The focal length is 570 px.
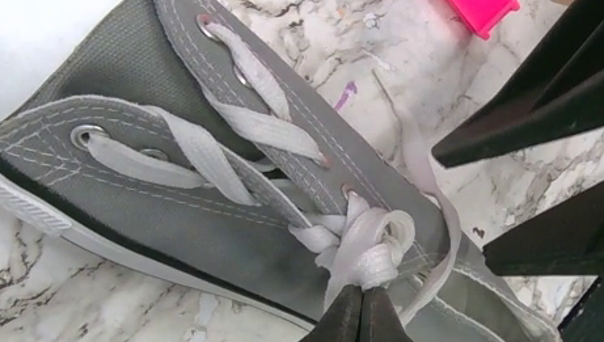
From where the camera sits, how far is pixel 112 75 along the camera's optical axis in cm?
16.2

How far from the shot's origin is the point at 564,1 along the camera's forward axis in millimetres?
325

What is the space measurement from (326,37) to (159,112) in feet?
0.352

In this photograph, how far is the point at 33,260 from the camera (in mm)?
192

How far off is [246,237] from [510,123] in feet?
0.300

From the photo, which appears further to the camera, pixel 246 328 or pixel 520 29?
pixel 520 29

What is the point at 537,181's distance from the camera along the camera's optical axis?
317 mm

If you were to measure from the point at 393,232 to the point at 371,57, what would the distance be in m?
0.111

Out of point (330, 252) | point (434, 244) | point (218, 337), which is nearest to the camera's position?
point (330, 252)

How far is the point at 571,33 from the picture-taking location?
0.174 m

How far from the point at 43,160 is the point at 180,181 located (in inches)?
1.36

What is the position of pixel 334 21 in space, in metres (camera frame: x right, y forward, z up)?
(0.015, 0.249, 0.063)

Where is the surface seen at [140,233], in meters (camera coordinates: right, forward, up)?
(-0.048, 0.180, -0.019)

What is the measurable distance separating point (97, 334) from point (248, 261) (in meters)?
0.057

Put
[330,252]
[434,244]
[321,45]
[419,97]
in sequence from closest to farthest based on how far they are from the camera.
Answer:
[330,252] < [434,244] < [321,45] < [419,97]

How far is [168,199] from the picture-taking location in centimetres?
17.9

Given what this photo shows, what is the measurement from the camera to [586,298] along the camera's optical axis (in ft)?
1.133

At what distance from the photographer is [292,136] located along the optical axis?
6.83 inches

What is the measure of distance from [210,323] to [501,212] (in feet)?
0.557

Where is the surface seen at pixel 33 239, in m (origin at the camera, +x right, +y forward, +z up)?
(-0.084, 0.192, -0.022)

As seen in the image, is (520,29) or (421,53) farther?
(520,29)

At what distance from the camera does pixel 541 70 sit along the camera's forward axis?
6.99 inches

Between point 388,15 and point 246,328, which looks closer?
point 246,328
